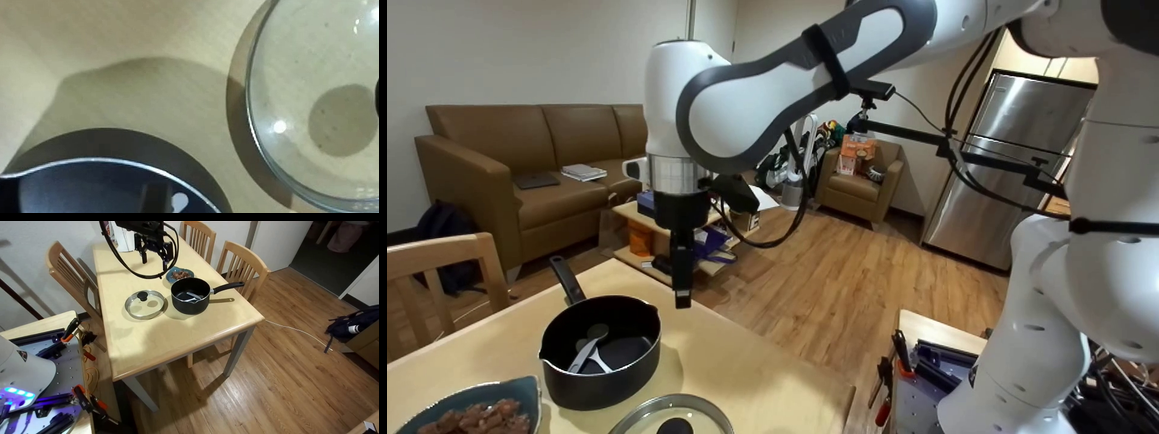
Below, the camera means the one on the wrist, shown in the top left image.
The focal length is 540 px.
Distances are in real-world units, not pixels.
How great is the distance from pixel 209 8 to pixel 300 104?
10.1 centimetres

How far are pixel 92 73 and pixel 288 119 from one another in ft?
0.503

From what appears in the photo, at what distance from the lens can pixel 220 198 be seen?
1.270ft

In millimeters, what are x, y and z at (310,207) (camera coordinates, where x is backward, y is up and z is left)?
(-435, -83, -99)

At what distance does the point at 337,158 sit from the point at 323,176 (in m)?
0.019

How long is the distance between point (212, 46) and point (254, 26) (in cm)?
3.5

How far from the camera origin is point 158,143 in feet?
1.321

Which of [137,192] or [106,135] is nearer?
[106,135]

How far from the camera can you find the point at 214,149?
42.4cm

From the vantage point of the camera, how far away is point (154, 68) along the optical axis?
1.349 ft

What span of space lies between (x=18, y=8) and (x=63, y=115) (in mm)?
83

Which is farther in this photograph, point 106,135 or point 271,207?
point 271,207

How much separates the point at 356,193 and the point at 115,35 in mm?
229

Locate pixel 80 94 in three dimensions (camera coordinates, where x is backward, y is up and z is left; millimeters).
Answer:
(-414, 8, 82)

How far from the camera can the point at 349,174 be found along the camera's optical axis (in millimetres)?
431

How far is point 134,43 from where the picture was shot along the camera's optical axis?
40.8cm

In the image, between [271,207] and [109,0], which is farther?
[271,207]

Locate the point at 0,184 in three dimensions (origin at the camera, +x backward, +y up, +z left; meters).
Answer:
(-0.383, -0.055, 0.131)

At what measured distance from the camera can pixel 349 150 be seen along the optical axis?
427mm

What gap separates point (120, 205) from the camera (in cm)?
42.9

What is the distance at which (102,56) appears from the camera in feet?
1.340
